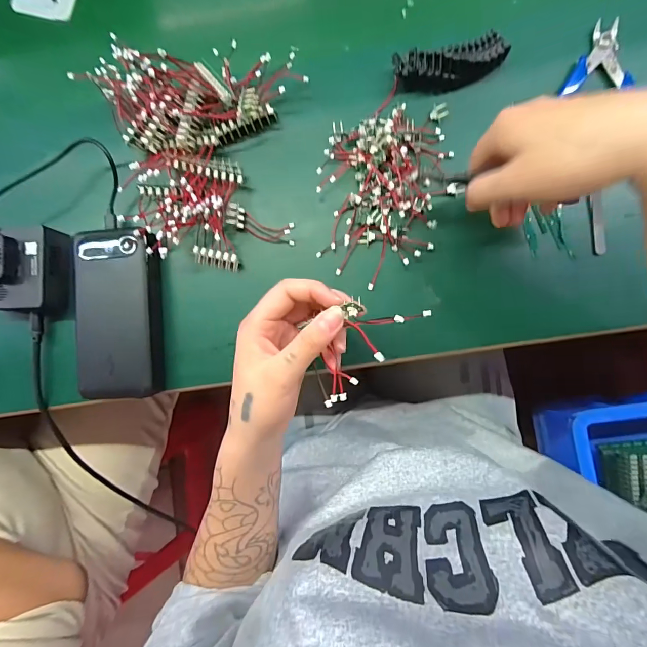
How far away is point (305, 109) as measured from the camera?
0.362 metres

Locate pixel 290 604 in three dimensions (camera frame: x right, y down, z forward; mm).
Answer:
(-19, 164, 216)

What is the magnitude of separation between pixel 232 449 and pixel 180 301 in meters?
0.170

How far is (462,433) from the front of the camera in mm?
407

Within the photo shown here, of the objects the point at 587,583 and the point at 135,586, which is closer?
the point at 587,583

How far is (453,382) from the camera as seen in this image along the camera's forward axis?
1.567 feet

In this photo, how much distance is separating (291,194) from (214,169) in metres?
0.074

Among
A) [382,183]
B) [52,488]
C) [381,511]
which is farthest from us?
[52,488]

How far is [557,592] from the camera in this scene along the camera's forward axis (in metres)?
0.203

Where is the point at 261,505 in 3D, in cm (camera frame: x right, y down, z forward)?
(-5.2, 15.3, 31.1)

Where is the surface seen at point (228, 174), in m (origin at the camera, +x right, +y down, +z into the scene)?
(-0.087, -0.135, 0.337)

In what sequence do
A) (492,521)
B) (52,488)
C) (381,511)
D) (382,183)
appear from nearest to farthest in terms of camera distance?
(492,521)
(381,511)
(382,183)
(52,488)

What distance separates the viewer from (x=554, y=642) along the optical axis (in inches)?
7.32

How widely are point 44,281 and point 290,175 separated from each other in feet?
0.820

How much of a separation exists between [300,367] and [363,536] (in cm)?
13.0

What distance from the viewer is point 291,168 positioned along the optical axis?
363 mm

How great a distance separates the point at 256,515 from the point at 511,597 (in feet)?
0.633

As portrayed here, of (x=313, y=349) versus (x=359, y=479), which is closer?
(x=313, y=349)

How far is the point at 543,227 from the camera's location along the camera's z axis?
13.07 inches

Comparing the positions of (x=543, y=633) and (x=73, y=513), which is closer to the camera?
(x=543, y=633)

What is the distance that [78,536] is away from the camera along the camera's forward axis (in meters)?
0.495

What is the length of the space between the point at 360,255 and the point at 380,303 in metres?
0.049

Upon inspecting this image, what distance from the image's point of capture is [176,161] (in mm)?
339
